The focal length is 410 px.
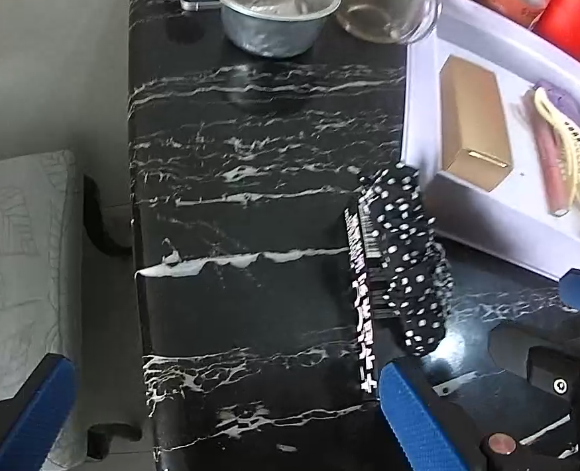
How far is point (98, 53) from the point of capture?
49.6 cm

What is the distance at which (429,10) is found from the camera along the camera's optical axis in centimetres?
25.3

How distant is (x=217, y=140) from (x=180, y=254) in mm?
85

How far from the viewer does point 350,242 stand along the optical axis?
235 mm

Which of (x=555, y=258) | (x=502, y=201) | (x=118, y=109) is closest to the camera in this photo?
(x=502, y=201)

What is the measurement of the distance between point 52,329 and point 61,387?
0.443 meters

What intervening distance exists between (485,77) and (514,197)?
0.097 metres

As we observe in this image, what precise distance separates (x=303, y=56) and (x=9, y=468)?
0.326 meters

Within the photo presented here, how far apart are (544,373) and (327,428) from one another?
12.6cm

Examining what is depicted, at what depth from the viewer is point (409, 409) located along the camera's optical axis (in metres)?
0.096

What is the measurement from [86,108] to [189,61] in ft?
1.294

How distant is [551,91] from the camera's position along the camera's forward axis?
335mm

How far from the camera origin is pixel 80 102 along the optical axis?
0.567 m

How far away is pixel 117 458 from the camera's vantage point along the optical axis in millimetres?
781

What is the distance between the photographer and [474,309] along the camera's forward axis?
247 millimetres

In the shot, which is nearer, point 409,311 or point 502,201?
point 409,311

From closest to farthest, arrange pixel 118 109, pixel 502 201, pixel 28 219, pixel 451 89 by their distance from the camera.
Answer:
1. pixel 502 201
2. pixel 451 89
3. pixel 28 219
4. pixel 118 109

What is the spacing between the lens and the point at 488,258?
10.43 inches

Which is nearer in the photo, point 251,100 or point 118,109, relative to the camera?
point 251,100

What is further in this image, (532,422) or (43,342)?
(43,342)

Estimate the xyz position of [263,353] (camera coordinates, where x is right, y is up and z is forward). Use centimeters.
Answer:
(-1.3, -6.4, 21.5)

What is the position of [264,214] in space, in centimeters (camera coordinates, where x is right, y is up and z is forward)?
(-1.5, 1.2, 24.8)

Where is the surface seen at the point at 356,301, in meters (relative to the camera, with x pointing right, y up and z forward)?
(0.039, -0.038, 0.232)
